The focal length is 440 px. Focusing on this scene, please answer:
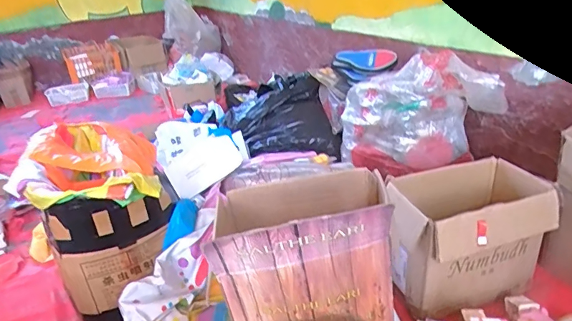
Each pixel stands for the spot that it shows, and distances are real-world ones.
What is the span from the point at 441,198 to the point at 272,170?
1.628ft

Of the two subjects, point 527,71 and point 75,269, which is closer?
point 75,269

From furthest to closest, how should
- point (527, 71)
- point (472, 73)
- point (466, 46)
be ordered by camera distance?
point (466, 46) → point (527, 71) → point (472, 73)

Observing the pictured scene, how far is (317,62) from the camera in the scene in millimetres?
2498

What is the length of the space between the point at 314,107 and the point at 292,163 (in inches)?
20.00

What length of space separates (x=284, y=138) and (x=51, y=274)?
911mm

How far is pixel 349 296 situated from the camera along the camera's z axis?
79.9 centimetres

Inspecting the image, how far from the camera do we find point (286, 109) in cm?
177.9

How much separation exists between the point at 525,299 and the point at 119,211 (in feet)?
3.34

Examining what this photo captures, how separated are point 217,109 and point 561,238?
160.8 centimetres

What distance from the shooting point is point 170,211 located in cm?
117.2

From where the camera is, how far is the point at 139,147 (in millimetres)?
1302

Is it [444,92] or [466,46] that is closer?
[444,92]

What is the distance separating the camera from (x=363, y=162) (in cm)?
152.5

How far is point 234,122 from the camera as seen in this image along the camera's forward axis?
182.4 cm

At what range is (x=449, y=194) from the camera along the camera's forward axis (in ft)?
4.12

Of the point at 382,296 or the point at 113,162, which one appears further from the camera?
the point at 113,162

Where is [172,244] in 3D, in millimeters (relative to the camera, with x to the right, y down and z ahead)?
(-308, 228, 1186)

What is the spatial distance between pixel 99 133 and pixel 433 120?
3.427ft

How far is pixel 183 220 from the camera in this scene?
3.949ft

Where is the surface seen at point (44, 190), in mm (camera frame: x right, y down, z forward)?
(-590, 73, 1071)

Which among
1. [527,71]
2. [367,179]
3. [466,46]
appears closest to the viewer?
[367,179]

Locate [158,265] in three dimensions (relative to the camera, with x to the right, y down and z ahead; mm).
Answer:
(-335, 276, 1153)
